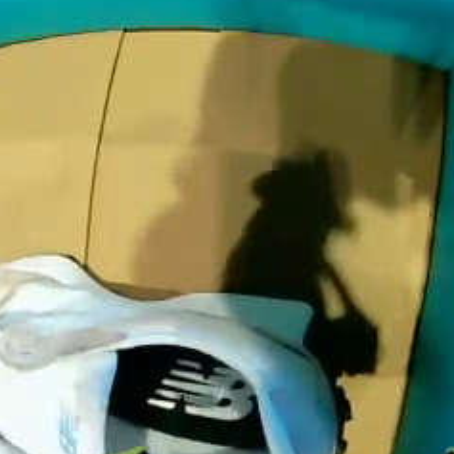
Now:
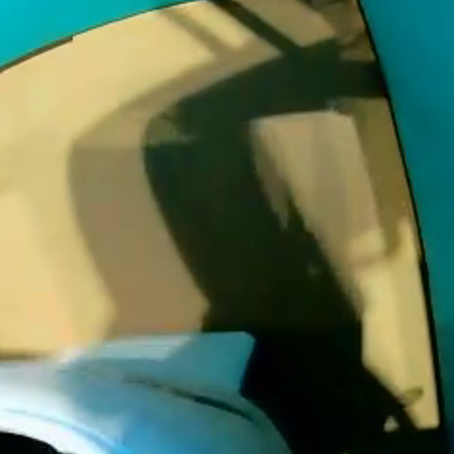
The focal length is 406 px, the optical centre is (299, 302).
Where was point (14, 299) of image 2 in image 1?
[132, 226]
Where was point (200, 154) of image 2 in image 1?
[304, 167]
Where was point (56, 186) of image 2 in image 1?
[188, 152]
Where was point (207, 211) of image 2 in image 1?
[299, 209]
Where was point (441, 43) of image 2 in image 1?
out of view
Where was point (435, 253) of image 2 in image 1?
[435, 283]
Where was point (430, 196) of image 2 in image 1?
[444, 248]
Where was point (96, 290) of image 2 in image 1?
[206, 239]
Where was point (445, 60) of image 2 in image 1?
out of view
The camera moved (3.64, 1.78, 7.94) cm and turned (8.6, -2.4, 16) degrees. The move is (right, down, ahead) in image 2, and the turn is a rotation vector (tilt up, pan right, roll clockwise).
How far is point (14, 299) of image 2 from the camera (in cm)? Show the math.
Same point in image 1: (132, 226)
Lens distortion: too large to triangulate
Depth ≈ 15.2 cm
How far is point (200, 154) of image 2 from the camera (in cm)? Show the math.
Same point in image 1: (304, 167)
Lens distortion: too large to triangulate
Depth ≈ 15.6 cm
